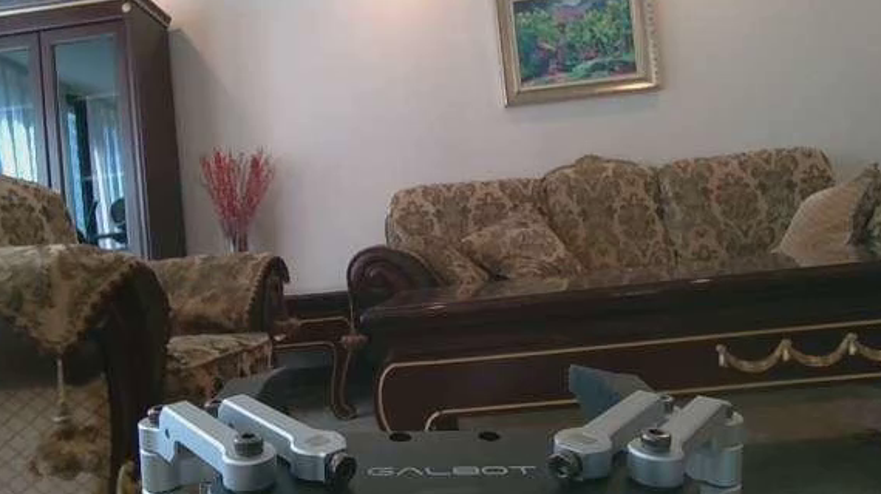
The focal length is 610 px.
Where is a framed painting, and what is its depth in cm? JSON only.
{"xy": [577, 34], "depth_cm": 317.7}
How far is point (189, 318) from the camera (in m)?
1.686
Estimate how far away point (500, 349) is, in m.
1.103
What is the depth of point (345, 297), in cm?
237.5
